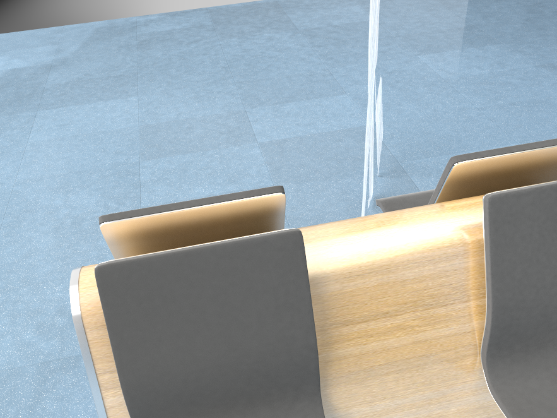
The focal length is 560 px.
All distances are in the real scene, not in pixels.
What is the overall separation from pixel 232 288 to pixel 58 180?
7.65ft

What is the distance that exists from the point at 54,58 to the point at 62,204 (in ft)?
8.04

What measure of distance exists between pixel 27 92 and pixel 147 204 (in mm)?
2060

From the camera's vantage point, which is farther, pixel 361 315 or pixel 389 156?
pixel 389 156

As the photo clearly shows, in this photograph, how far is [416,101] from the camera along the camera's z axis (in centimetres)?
385

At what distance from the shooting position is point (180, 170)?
3313 mm

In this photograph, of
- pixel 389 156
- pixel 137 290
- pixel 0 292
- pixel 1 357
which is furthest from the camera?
pixel 389 156

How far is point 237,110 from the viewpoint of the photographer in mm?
3918

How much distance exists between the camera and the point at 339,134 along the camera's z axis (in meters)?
3.54

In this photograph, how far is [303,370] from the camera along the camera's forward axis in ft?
4.68

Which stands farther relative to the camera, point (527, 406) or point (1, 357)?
point (1, 357)

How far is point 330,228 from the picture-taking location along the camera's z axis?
1502 mm

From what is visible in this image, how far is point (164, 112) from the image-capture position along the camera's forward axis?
3966mm

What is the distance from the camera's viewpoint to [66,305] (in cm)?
244

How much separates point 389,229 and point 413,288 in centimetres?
17

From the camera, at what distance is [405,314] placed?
1508 mm

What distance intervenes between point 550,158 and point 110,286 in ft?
4.15

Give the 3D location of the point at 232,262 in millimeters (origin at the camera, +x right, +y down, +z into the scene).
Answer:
(-109, 126, 1318)

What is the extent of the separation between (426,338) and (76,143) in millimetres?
2853

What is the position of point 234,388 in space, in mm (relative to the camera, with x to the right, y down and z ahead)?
(-110, 455, 1408)

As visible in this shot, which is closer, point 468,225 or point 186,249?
point 186,249

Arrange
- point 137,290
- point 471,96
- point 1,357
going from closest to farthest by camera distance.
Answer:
point 137,290 → point 1,357 → point 471,96

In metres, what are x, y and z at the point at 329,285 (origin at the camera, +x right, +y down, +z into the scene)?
(0.13, 0.20, 1.45)
